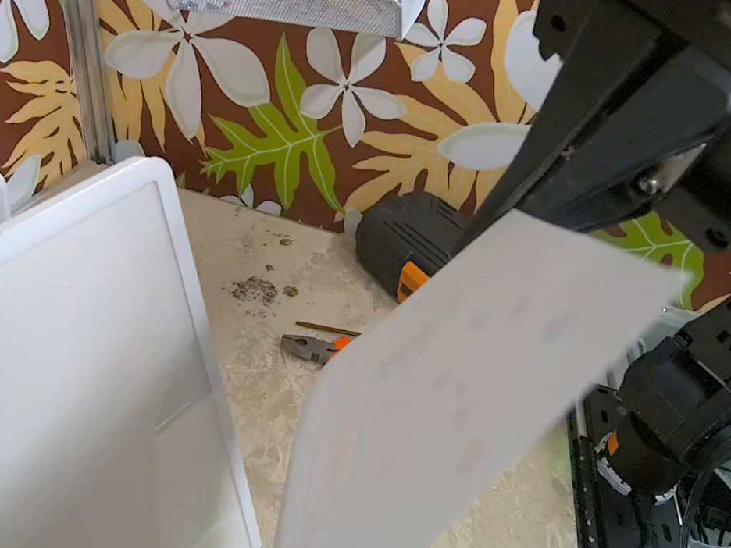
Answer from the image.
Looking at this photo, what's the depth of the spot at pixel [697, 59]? about 14.8 centimeters
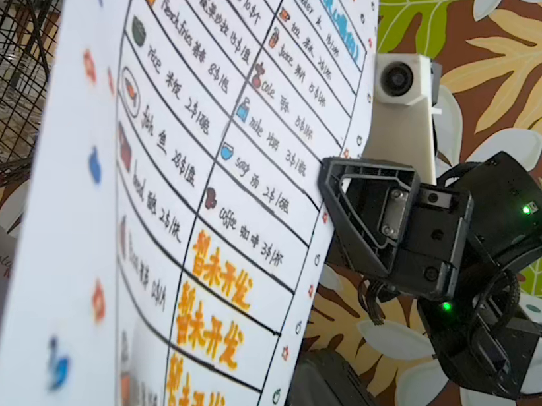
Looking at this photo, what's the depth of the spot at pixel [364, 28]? about 25.9 centimeters
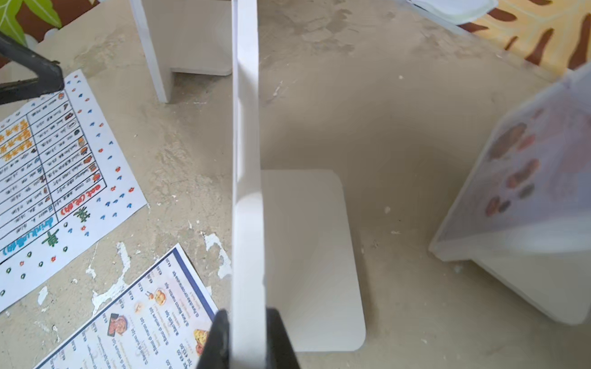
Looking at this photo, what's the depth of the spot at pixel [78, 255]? about 32.5 centimeters
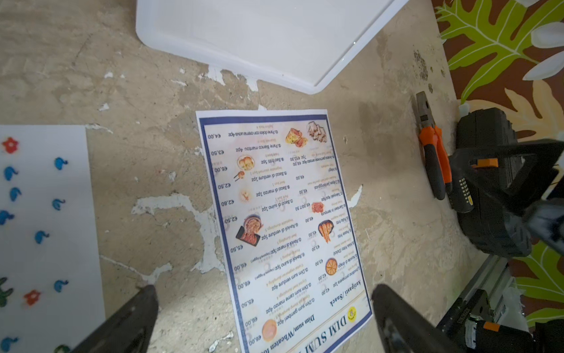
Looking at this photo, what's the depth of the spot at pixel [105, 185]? about 12.4 centimeters
